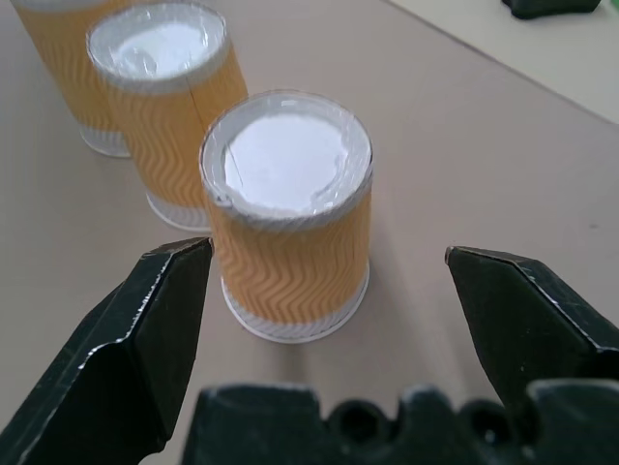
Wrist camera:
Tell me how far it is between pixel <197, 307> and the spot located at <287, 217>. Best guess: 36 millimeters.
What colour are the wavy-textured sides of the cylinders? The wavy-textured sides are orange.
nearer the camera? pixel <101, 62> or pixel <475, 326> Pixel <475, 326> is nearer the lens.
Need to know the nearer one: the spot located at <287, 217> or pixel <359, 225>. The spot located at <287, 217> is closer to the camera.
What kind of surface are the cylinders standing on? A plain, smooth greyish-beige surface
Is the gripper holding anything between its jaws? No, nothing is gripped
